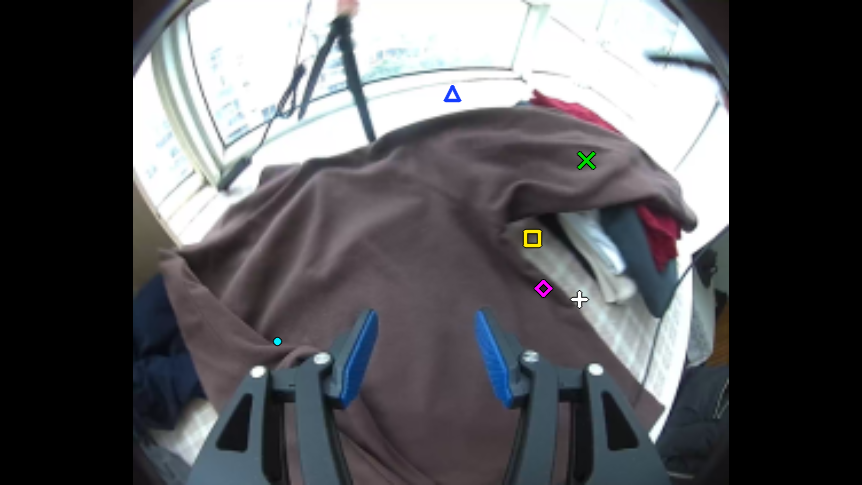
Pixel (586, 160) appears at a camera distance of 17 cm.
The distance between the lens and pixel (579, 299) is 19 cm.
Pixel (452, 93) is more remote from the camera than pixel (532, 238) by 16 cm.
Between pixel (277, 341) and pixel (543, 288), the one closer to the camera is pixel (277, 341).
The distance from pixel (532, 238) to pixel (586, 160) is 10 cm.
